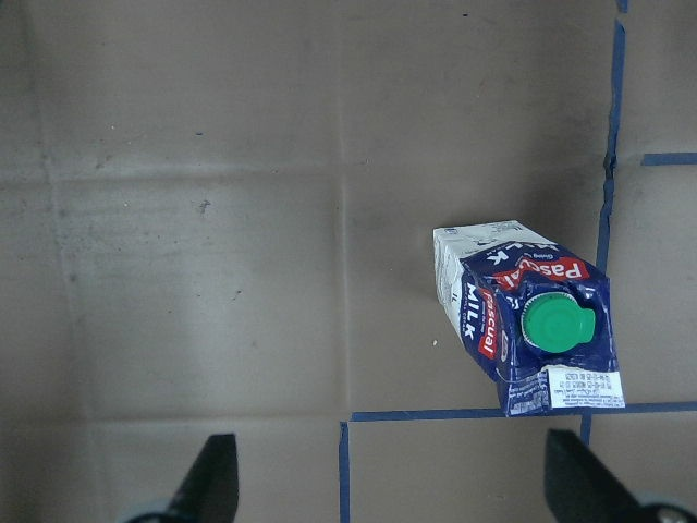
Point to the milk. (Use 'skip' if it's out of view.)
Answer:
(522, 320)
